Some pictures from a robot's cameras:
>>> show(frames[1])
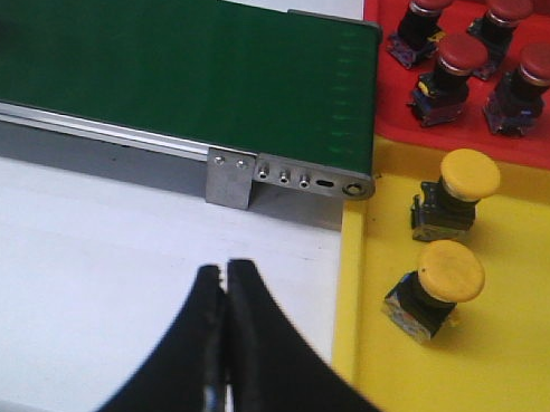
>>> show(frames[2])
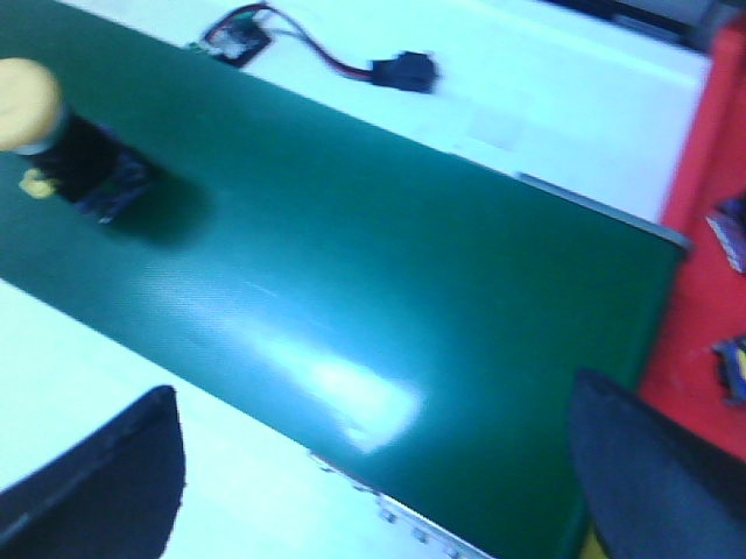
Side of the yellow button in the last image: left.
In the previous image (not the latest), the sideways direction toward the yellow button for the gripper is right.
